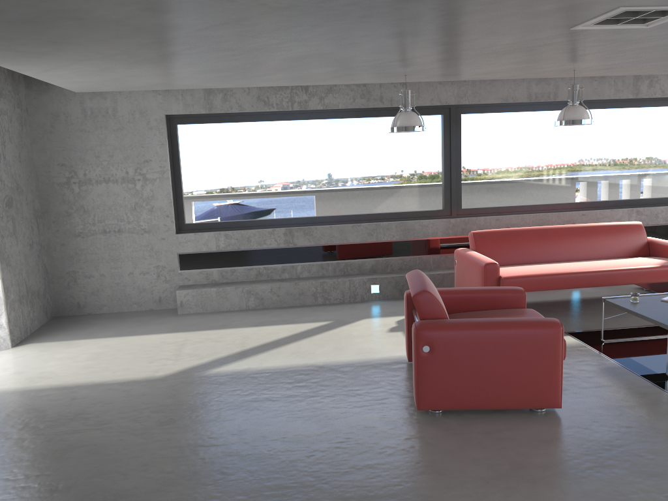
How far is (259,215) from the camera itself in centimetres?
762

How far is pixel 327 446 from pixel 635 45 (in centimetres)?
395

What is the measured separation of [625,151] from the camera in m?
8.05

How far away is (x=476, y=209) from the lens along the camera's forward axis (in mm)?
7878

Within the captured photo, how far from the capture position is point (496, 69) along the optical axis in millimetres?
5712

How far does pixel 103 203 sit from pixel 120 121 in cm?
105

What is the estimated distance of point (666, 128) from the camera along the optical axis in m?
8.06

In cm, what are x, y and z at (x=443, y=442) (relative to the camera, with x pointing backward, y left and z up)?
(-376, -71, -125)

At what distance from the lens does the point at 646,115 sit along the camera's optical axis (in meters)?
8.00

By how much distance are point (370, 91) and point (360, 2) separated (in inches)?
177

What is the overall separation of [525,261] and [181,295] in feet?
13.9

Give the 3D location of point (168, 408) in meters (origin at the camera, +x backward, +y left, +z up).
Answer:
(-4.48, 1.28, -1.22)

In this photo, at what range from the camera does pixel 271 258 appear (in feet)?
24.8

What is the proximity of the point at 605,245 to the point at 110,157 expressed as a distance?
20.4ft

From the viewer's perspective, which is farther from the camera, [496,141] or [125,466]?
[496,141]

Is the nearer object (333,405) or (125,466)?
(125,466)

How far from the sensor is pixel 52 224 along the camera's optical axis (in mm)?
7195

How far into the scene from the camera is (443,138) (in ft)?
25.2

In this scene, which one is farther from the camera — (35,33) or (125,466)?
(125,466)

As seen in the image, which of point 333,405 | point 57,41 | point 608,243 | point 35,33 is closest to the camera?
point 35,33

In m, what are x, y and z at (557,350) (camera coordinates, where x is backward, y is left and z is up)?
(-4.00, -1.55, -0.69)

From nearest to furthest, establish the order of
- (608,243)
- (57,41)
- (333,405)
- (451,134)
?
(57,41)
(333,405)
(608,243)
(451,134)

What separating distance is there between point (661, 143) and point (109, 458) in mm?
7960
